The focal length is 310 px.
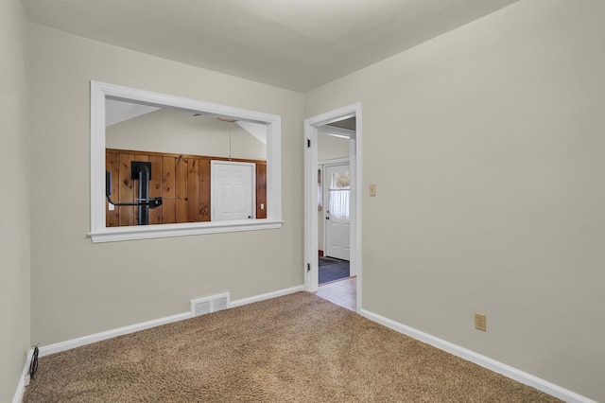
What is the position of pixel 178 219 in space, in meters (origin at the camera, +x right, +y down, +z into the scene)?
(-2.29, 0.32, 5.69)

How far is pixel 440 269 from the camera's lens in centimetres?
245

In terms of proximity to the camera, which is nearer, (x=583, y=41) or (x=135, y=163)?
(x=583, y=41)

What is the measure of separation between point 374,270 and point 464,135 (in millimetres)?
1441

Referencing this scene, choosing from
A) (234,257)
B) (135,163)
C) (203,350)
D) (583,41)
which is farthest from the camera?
(135,163)

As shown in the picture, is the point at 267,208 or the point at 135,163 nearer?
the point at 267,208

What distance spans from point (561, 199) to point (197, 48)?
9.41 feet

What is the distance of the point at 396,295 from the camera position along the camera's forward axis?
110 inches

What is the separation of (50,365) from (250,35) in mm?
2834

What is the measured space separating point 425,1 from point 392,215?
1633mm

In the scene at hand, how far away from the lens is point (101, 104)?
253 centimetres

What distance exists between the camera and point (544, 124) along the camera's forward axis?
1886 millimetres

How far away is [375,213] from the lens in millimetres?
2965

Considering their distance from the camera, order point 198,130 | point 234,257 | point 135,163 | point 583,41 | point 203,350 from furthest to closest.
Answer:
point 198,130
point 135,163
point 234,257
point 203,350
point 583,41

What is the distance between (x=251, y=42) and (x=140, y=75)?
41.3 inches

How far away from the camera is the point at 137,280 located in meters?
2.73

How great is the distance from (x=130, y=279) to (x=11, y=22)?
6.40 feet

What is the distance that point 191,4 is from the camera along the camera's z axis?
2.01 meters

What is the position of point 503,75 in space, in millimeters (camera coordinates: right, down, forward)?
(1342, -843, 2061)

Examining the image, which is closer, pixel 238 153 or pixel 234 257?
pixel 234 257

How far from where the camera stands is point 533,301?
6.39ft

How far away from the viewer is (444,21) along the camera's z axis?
7.25 ft

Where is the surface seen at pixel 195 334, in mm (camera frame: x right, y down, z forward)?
(-930, 1152, 2674)
